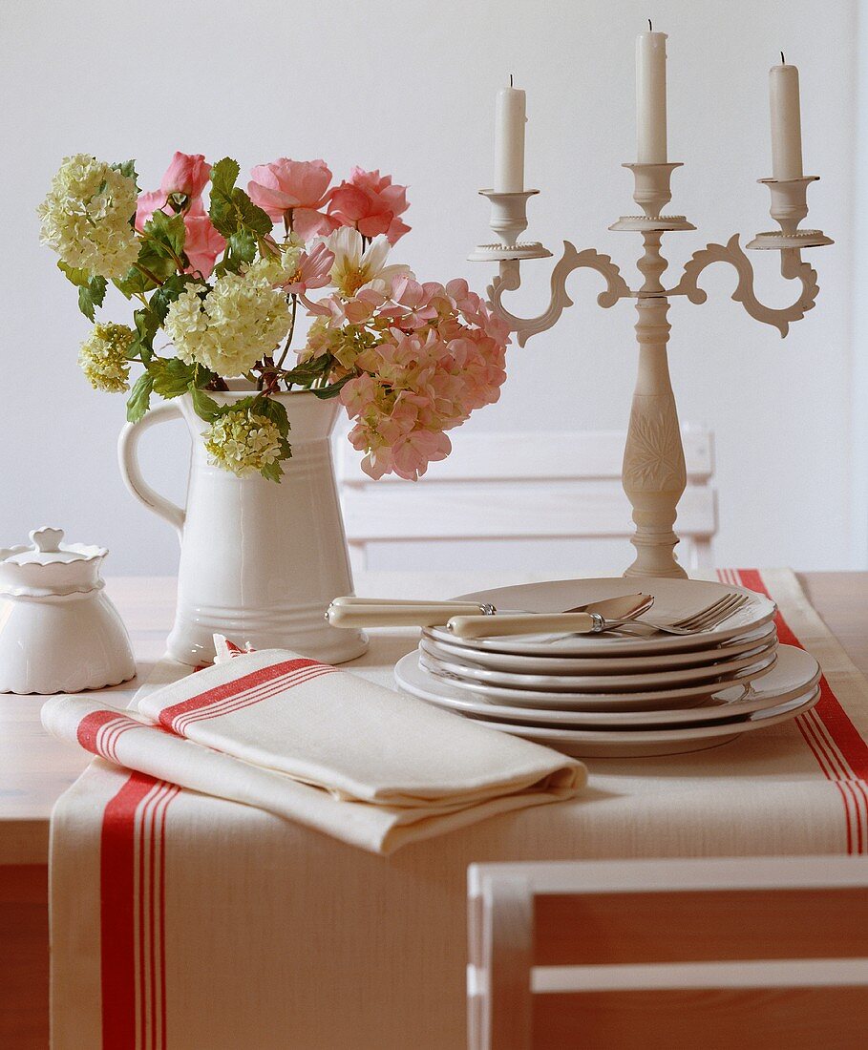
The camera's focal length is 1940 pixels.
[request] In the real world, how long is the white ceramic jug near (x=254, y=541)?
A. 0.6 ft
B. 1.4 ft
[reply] A
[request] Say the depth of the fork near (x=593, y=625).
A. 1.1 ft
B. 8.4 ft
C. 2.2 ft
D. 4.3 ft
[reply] D
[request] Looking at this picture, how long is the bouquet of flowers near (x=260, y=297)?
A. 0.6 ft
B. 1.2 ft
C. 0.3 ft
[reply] B
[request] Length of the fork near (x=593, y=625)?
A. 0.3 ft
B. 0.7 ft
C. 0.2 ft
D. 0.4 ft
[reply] B
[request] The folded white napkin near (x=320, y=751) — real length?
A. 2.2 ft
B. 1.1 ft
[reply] B
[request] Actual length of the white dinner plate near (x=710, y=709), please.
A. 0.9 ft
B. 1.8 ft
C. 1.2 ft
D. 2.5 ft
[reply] A
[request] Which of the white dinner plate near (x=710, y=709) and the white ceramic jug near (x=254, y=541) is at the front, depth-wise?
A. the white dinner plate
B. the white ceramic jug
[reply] A
